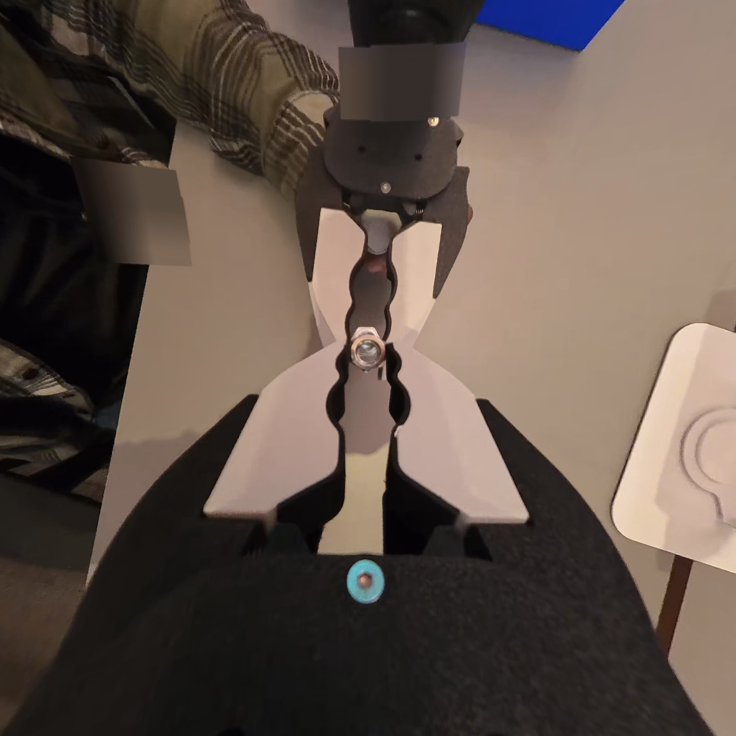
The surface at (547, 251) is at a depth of 30.5cm.
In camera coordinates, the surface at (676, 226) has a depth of 30.5cm.
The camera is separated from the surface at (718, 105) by 30.0cm.
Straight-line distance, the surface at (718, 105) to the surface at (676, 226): 12.1cm.
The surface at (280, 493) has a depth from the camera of 6.6cm.
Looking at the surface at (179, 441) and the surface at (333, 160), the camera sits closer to the surface at (333, 160).
